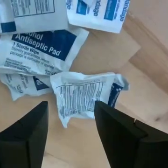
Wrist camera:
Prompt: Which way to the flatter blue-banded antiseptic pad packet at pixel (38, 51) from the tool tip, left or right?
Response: left

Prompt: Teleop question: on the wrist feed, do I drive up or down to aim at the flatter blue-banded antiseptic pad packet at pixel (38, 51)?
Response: up

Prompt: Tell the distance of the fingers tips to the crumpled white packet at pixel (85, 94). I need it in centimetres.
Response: roughly 1.8 cm

